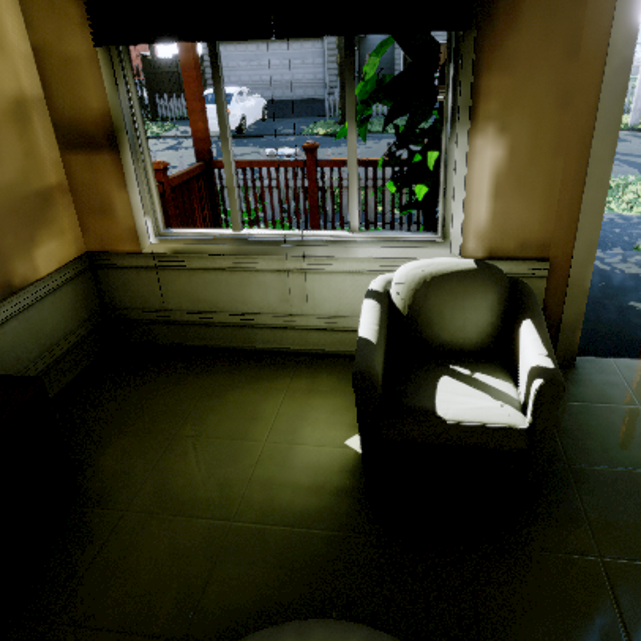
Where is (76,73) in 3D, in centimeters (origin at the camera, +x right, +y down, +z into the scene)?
(-136, -139, 284)

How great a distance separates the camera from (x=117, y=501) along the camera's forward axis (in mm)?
2399

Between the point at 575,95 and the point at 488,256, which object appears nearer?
the point at 575,95

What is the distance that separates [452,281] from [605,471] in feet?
3.75

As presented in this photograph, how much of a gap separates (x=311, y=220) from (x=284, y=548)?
3.40 m

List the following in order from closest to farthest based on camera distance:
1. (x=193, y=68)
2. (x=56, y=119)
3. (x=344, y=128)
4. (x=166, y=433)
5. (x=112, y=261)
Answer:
(x=166, y=433), (x=56, y=119), (x=112, y=261), (x=344, y=128), (x=193, y=68)

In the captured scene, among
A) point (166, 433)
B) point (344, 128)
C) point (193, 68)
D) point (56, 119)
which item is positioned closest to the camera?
point (166, 433)

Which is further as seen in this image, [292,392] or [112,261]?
[112,261]

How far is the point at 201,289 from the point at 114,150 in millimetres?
972

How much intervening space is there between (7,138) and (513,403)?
2.85 metres

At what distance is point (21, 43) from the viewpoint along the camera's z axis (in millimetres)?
2757

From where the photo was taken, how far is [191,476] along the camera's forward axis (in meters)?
2.51

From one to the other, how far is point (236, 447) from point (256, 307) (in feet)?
3.28

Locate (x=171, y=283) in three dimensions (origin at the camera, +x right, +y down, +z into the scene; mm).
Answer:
(-972, -253, 3366)

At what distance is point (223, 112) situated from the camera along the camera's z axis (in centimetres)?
283

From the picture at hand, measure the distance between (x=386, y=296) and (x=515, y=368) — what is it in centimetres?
69

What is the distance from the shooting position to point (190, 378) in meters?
3.26

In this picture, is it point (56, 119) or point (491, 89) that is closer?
point (491, 89)

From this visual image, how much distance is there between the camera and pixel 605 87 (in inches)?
93.1

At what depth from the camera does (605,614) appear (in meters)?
1.77

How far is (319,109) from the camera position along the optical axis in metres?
21.3

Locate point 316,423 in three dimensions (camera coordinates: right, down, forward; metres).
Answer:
(-0.02, 0.56, 2.78)

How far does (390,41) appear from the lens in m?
3.72
